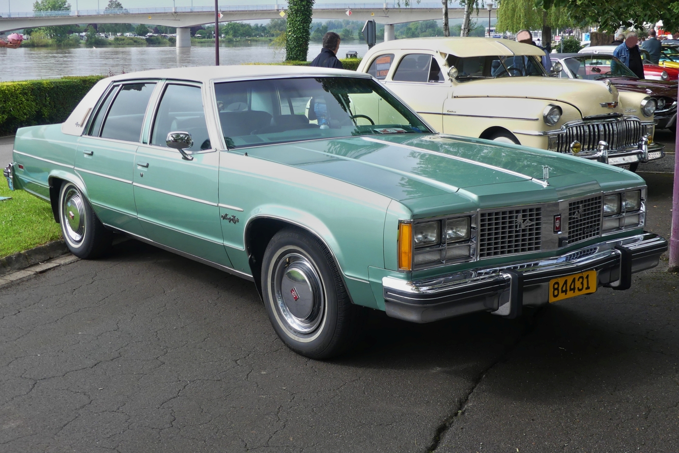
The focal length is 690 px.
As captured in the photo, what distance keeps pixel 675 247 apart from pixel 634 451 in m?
2.96

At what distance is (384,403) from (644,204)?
203 cm

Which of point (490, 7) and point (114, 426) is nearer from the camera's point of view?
point (114, 426)

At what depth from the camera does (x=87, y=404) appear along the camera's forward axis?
3473 mm

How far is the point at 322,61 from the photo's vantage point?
966 cm

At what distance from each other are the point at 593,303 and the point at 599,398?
5.11 feet

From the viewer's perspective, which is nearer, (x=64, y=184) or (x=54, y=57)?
(x=64, y=184)

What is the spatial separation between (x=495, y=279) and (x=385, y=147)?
136 centimetres

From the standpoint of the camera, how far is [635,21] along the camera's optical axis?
7445 mm

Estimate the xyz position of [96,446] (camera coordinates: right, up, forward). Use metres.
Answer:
(-1.08, -0.98, 3.07)

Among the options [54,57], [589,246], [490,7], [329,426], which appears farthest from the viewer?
[54,57]

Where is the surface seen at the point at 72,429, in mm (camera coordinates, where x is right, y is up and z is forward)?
(-1244, -948, 3223)

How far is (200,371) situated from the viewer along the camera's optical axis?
3.85m

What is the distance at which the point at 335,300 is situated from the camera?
3.68m

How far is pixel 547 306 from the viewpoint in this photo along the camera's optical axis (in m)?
4.83

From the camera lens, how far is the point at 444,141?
4.84 m

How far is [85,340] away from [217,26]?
830 inches

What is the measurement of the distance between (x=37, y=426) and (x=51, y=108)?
53.3 ft

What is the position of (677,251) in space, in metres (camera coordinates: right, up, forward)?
(2.65, -0.19, 5.43)

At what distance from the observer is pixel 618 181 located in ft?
13.1

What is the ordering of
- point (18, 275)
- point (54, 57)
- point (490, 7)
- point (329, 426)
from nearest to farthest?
point (329, 426), point (18, 275), point (490, 7), point (54, 57)

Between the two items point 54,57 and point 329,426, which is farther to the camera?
point 54,57

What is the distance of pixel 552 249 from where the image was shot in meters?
3.68
